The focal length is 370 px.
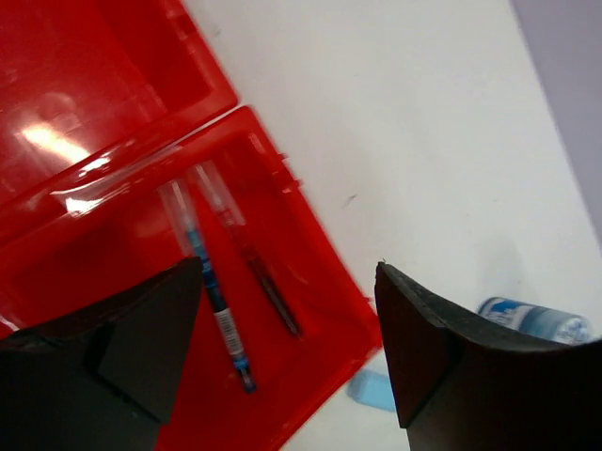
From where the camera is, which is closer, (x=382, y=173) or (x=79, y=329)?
(x=79, y=329)

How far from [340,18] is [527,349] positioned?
0.270 m

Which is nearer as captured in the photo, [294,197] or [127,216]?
[294,197]

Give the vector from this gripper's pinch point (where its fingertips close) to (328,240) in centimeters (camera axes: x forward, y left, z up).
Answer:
(3.0, -1.9, 1.1)

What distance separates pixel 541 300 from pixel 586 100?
207 mm

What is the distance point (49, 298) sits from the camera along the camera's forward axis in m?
0.188

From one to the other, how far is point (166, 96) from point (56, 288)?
115mm

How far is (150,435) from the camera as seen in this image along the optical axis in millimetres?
103

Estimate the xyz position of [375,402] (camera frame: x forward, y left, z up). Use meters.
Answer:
(0.272, -0.055, -0.129)

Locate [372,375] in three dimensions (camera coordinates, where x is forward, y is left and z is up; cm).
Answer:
(27.4, -5.3, -10.9)

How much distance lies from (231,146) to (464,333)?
0.124 metres

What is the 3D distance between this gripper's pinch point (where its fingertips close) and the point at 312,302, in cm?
8.7

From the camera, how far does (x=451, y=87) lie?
0.321 meters

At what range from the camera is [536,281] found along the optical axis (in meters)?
0.386

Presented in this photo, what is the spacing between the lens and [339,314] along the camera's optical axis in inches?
8.26

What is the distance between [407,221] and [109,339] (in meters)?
0.259

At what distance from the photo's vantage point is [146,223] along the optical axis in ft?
0.678

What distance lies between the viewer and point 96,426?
77mm

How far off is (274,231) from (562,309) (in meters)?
0.381

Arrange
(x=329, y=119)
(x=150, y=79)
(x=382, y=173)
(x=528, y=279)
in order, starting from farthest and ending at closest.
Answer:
(x=528, y=279)
(x=382, y=173)
(x=329, y=119)
(x=150, y=79)

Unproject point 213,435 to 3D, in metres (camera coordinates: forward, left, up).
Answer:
(0.220, 0.053, -0.124)

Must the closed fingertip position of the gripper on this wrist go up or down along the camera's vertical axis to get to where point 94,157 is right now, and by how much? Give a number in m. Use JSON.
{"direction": "up", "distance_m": 0.042}

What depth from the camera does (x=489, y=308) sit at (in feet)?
1.121

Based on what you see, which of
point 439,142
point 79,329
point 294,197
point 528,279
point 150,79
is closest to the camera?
point 79,329

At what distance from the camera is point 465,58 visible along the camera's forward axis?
1.074ft

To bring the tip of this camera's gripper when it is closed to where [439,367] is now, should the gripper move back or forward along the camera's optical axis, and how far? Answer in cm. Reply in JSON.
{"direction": "back", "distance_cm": 7.1}
